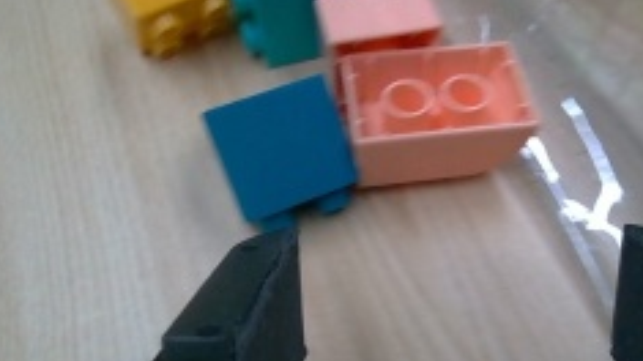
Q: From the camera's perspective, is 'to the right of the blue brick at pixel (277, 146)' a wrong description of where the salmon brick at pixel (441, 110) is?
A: no
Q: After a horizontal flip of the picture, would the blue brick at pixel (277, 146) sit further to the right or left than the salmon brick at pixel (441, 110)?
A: right
